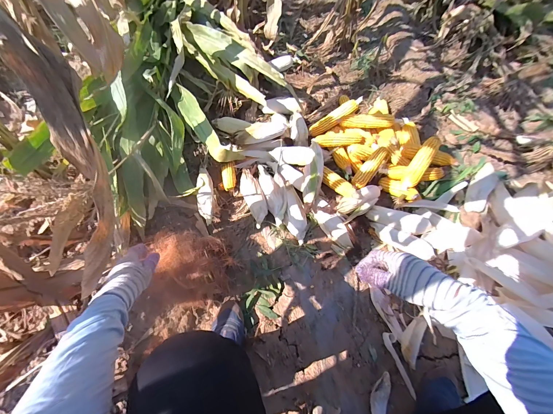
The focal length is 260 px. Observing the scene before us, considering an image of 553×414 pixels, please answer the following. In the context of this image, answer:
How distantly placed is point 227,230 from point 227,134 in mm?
387

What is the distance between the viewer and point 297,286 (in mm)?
737

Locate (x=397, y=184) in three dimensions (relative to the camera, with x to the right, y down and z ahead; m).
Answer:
(0.377, -0.068, 0.805)

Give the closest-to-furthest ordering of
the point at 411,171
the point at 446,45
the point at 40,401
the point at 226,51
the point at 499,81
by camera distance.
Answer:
the point at 40,401, the point at 411,171, the point at 226,51, the point at 499,81, the point at 446,45

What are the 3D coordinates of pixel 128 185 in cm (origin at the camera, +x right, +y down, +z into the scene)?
(-43.3, -6.3, 75.8)

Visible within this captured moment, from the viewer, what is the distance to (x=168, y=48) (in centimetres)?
97.2

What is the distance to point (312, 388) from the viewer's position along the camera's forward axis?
630mm

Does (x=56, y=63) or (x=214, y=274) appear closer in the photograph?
(x=56, y=63)

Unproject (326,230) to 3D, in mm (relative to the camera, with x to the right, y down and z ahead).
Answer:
(155, 72, 803)

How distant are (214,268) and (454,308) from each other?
53.5 cm

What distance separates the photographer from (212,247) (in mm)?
687

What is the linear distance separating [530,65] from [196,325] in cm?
167.9

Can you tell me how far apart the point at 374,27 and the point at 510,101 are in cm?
74.0

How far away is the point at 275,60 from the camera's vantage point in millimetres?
1154

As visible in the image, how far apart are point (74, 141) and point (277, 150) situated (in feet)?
2.162

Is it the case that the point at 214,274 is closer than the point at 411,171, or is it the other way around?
the point at 214,274

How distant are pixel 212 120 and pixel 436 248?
34.51 inches

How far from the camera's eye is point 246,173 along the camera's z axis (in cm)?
88.7

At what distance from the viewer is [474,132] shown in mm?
868

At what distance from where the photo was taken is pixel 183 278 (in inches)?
25.35

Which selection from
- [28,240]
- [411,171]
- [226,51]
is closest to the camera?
[28,240]

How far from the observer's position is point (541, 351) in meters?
0.273

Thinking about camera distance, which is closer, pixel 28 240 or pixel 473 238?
pixel 28 240
